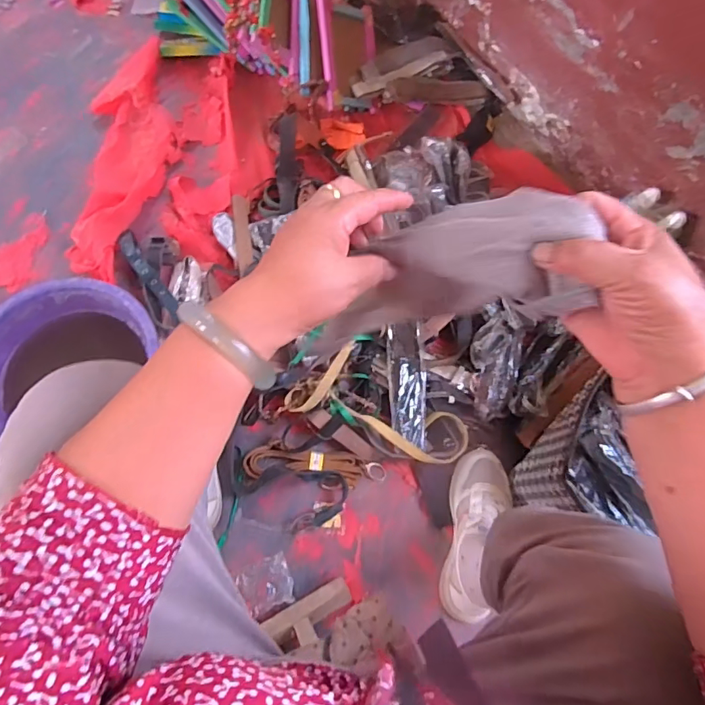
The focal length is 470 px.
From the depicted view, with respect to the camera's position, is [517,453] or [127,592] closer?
[127,592]

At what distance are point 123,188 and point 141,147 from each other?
0.122 metres

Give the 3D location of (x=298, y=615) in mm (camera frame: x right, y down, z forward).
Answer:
(-84, 378, 727)

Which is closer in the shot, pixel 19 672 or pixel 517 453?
pixel 19 672

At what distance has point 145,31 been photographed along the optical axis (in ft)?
3.507

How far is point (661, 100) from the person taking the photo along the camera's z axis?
85.2cm

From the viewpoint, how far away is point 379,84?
995mm

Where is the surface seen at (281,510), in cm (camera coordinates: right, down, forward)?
(-12.2, 25.3, 79.4)

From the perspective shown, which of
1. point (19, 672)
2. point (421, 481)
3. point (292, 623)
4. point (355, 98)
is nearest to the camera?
point (19, 672)

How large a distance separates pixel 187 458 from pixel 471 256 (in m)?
0.211

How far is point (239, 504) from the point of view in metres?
0.776

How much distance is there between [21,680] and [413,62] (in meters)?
1.180

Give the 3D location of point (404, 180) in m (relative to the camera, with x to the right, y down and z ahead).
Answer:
(0.090, -0.317, 0.848)

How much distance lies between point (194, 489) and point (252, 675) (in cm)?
10.0

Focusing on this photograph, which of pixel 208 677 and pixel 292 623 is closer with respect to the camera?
pixel 208 677

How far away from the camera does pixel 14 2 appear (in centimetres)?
100.2

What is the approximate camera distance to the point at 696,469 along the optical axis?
279mm

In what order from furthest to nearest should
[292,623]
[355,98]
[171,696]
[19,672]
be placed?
[355,98]
[292,623]
[171,696]
[19,672]

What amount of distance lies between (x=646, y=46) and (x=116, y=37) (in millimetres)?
1125

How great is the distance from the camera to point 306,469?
0.780 meters

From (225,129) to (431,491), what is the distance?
0.835m

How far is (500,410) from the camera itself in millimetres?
848

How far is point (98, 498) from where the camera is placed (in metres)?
0.252
